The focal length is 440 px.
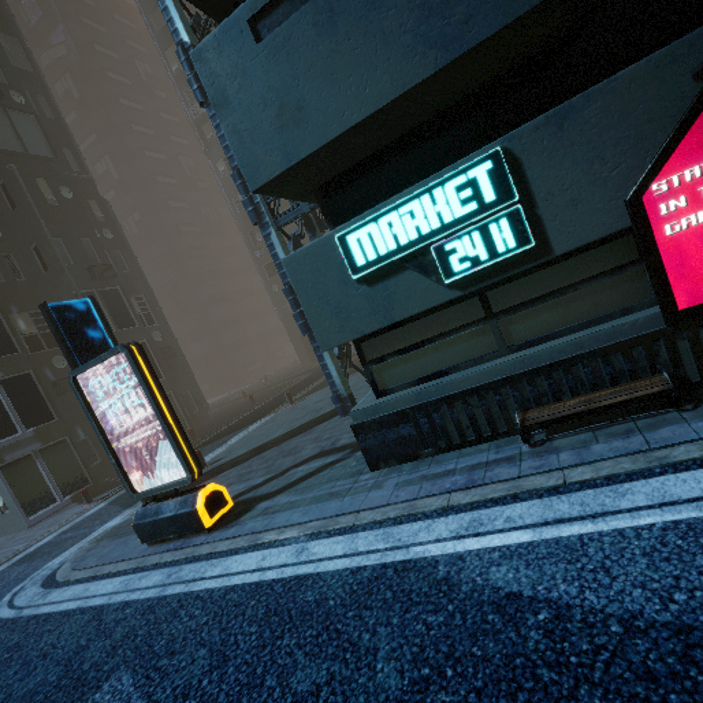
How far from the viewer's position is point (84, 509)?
14.5 metres

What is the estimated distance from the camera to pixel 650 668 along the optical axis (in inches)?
89.6

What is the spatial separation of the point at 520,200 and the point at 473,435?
3.04 metres

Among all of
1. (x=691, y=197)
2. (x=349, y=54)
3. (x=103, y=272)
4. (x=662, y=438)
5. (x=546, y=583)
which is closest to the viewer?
(x=546, y=583)

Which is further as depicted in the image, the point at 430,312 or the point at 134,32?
the point at 134,32

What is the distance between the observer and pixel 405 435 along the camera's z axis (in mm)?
6376

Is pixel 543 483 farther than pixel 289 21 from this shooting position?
No

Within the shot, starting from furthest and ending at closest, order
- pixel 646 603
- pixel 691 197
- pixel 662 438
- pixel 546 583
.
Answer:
pixel 691 197
pixel 662 438
pixel 546 583
pixel 646 603

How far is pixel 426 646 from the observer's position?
3.04m

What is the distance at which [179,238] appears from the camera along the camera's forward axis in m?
51.9

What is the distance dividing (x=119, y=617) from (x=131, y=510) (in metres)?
6.54

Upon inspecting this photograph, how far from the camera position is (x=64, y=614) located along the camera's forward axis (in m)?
6.41

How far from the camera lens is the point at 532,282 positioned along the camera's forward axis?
18.7 ft

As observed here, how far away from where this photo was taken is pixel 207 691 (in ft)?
11.5

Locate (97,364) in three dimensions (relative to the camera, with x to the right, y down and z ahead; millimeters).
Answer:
(-4307, 239, 7434)

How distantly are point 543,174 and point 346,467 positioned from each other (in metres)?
5.15

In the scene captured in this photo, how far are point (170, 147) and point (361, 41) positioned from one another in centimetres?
5997

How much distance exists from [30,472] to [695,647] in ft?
66.0

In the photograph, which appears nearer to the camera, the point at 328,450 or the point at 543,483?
the point at 543,483

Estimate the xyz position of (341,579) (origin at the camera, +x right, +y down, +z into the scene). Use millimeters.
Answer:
(-103, 2318, 4306)

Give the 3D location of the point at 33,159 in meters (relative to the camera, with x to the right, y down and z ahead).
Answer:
(-15.05, -9.03, 21.32)

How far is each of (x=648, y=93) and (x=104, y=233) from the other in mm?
26918

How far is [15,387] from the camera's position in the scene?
17056 millimetres
